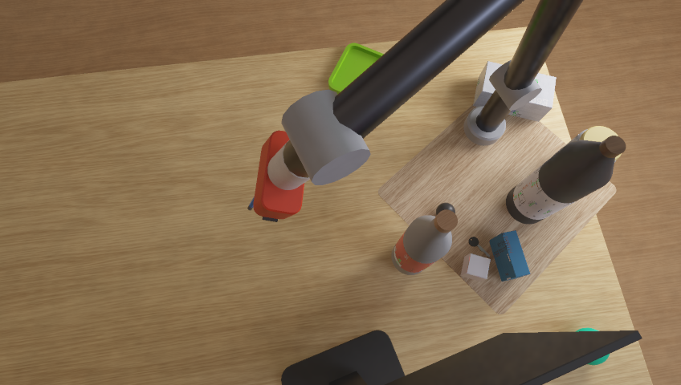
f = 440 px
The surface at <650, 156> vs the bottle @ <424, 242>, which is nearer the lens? The bottle @ <424, 242>.
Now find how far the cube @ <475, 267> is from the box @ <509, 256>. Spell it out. Sixty-seven millimetres.
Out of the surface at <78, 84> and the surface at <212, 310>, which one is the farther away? The surface at <78, 84>.
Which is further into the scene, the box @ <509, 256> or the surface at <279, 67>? The surface at <279, 67>.
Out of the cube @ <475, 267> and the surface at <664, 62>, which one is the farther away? The surface at <664, 62>.
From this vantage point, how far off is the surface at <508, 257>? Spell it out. Eight hundred forty millimetres.
